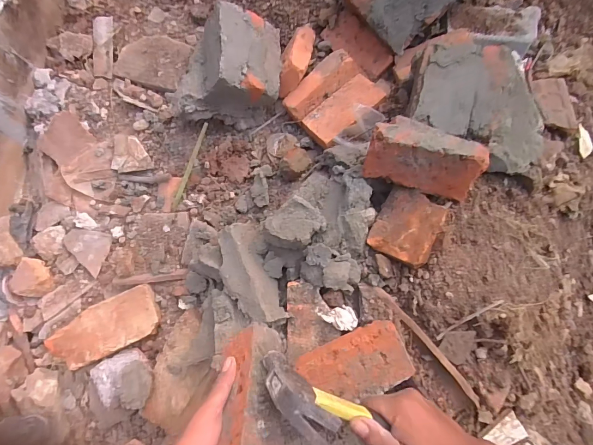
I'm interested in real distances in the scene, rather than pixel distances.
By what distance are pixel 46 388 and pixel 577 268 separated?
1.09m

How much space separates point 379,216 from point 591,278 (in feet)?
1.92

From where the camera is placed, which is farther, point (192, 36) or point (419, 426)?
point (192, 36)

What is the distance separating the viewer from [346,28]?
75.1 cm

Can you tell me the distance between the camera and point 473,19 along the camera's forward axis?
72.1cm

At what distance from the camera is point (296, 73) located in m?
0.66

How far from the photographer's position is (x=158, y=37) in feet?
2.42

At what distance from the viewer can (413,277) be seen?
0.52 m

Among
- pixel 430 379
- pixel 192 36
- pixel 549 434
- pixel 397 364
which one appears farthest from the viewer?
pixel 192 36

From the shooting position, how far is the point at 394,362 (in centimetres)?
48.2

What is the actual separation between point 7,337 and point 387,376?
0.69m

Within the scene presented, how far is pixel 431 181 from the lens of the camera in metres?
0.50

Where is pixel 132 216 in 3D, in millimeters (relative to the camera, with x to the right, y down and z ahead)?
(-321, -11, 679)

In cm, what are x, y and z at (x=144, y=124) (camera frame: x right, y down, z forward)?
(-30.8, -19.9, 70.4)

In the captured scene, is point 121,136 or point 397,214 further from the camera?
point 121,136

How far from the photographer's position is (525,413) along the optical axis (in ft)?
1.89

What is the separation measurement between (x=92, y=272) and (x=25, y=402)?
24.8 centimetres

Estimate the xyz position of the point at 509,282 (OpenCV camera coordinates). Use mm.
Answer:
(331, 94, 538)

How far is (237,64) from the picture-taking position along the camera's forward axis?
23.80 inches

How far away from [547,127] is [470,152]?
0.36 m

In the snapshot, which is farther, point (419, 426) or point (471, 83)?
point (471, 83)

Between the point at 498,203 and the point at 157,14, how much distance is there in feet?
2.63

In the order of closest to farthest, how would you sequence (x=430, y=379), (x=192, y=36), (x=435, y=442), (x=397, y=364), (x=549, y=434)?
(x=435, y=442) < (x=397, y=364) < (x=430, y=379) < (x=549, y=434) < (x=192, y=36)
